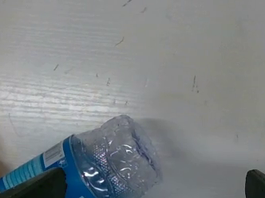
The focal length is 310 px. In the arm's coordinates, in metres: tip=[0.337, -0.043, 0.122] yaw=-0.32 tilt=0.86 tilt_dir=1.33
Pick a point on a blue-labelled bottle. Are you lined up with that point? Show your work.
Blue-labelled bottle: pixel (112, 170)
Where the gripper would land, going straight down: (171, 158)
Offset right in the image: about -0.032 m
Offset up in the image: about -0.004 m
Image right, in the arm's axes = (cos(yaw), sin(yaw)) = (cos(-0.32), sin(-0.32)) = (0.949, -0.315)
Image up, in the arm's axes = (-sin(yaw), cos(yaw)) = (0.315, 0.949)
Move = offset right * image right + offset up * image up = -0.032 * (0.949, -0.315) + (-0.004) * (0.315, 0.949) = (-0.032, 0.006) m
New position = tip + move = (0.337, -0.043) + (-0.032, 0.006) = (0.305, -0.037) m
Distance to move = sqrt((-0.032)^2 + 0.006^2) = 0.033 m
Lined up (within 0.02 m)? 0.033 >= 0.02, so no
